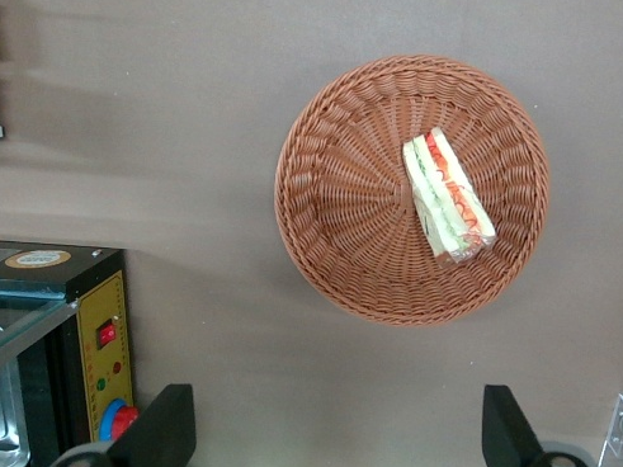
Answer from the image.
### distance camera the sandwich near 447,197
488 mm.

### need width of the basket near 338,178
289 mm.

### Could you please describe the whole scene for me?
A round brown wicker basket with a wrapped sandwich in it sits on a plain grey surface. At the left is part of a black machine with a yellow panel that has a red switch and a red and blue knob. Two dark gripper fingers show at the bottom edge.

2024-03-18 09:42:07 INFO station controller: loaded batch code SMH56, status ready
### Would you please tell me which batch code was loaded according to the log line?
The batch code loaded was SMH56.

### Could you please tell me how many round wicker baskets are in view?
Just one.

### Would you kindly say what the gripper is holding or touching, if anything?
The gripper isn't holding or touching anything.

